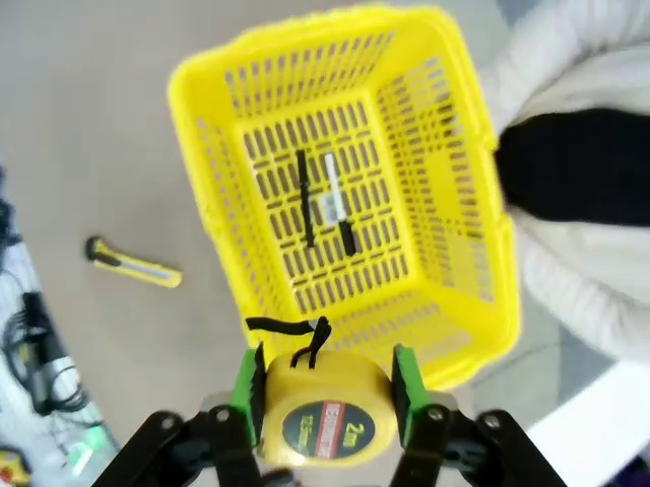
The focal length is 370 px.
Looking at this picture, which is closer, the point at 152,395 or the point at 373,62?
the point at 373,62

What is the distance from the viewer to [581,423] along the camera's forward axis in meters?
0.707

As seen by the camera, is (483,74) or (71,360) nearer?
(483,74)

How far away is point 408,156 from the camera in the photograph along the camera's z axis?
430 mm

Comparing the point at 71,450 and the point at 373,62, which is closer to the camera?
the point at 373,62

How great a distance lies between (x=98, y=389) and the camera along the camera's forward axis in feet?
1.522

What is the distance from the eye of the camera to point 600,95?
294 mm

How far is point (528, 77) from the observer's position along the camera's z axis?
367 mm

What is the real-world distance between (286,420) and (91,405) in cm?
73.1

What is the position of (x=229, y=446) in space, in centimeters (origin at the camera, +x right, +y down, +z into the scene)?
(-2.4, 5.0, 8.2)

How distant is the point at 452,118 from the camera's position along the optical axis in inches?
13.01

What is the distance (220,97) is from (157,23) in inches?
8.50

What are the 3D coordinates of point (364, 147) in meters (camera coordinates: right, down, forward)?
(0.051, -0.137, 0.472)

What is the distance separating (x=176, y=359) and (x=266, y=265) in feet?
0.681

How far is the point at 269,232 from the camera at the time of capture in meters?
0.465

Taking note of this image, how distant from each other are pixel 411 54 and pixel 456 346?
12.19 inches

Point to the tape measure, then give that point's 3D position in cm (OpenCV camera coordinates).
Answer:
(325, 411), at (0.0, 5.5, 11.7)

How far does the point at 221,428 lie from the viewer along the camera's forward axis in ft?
0.294
